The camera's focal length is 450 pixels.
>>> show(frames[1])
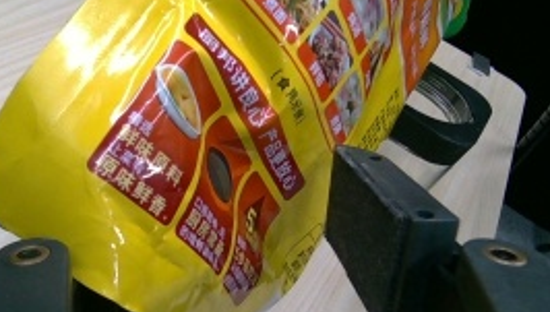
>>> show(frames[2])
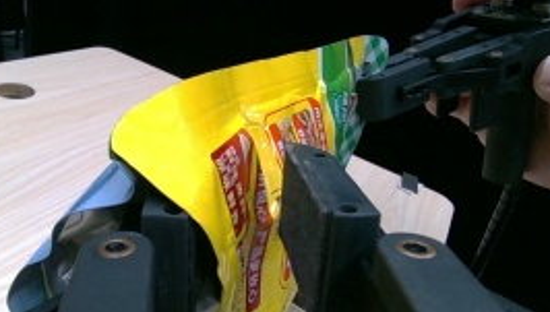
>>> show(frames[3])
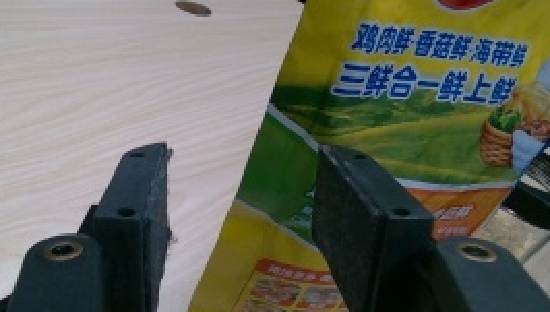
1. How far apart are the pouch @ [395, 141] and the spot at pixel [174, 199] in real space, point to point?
19.8 cm
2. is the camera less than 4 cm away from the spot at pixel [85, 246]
no
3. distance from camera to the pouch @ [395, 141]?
11.2 cm
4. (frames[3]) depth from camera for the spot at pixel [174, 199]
28.4 cm
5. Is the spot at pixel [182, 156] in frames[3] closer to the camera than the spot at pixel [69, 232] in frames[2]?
no
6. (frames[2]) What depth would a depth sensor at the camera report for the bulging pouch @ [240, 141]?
11.4 cm
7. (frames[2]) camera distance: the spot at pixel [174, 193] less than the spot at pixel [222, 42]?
yes
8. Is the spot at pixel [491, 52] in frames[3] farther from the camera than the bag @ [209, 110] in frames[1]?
yes
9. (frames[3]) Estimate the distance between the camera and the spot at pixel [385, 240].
7.7 cm
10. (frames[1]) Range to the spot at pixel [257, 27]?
9.5 cm
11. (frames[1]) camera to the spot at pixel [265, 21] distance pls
9.6 cm
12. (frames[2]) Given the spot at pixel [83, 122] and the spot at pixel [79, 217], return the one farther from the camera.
the spot at pixel [83, 122]
